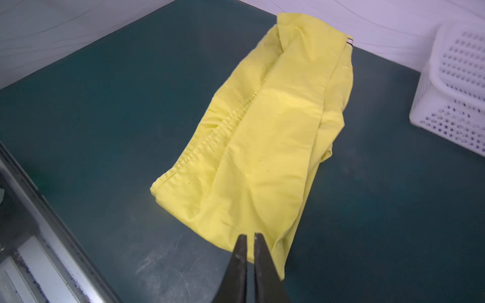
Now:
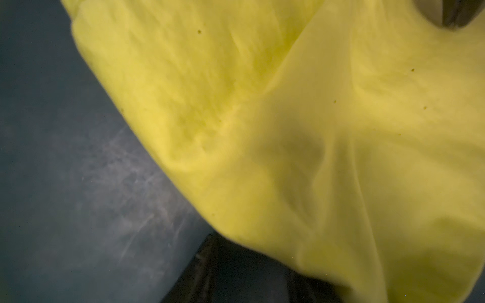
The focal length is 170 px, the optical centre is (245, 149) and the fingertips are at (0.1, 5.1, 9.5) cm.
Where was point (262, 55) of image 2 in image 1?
[208, 179]
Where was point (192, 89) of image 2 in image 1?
[190, 199]
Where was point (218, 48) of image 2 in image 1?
[195, 184]
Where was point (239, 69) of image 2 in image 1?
[202, 186]
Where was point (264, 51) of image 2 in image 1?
[209, 177]
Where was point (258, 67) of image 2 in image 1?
[208, 183]
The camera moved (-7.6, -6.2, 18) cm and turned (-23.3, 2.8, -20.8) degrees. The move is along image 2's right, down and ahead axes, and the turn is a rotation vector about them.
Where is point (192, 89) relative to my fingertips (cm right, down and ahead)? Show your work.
In image 1: (190, 199)
Lens distortion: small, but non-square pixels can throw off triangulation
Depth by eye ≈ 9.0 cm
Right of the camera ≈ -2.8 cm
Down from the camera ≈ -3.0 cm
Offset = (right, down, depth) − fingertips = (-2.8, -3.0, 9.0) − (0.1, 5.1, 9.5) = (-2.9, -8.1, -0.5) cm
Between the fingers? no
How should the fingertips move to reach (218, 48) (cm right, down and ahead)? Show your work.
In image 1: (195, 184)
Lens distortion: small, but non-square pixels can throw off triangulation
Depth by eye ≈ 9.2 cm
Right of the camera ≈ -1.5 cm
Down from the camera ≈ -5.1 cm
Offset = (right, down, depth) − fingertips = (-1.5, -5.1, 9.2) − (0.1, 5.1, 9.5) = (-1.6, -10.2, -0.3) cm
Between the fingers? no
